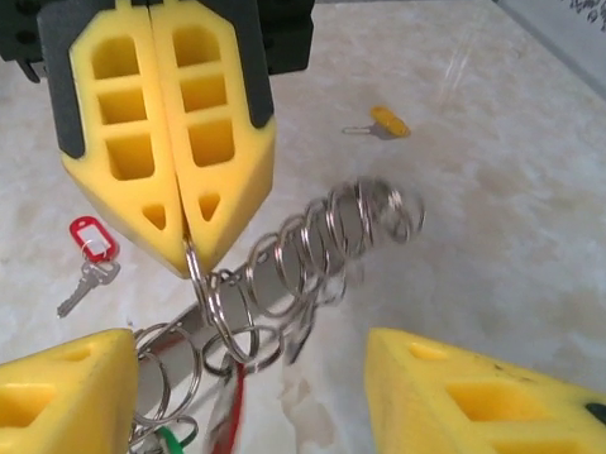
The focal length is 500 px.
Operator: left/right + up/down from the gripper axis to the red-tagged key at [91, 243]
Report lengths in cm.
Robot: 11.7 cm to the left / 14.1 cm down
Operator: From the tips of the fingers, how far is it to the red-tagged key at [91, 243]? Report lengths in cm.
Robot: 30.3 cm
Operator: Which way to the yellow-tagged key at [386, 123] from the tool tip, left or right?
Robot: right
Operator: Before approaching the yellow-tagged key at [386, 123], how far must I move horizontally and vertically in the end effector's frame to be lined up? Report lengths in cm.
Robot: 13.8 cm to the right / 10.5 cm down
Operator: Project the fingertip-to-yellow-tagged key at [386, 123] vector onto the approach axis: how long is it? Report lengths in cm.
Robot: 39.6 cm
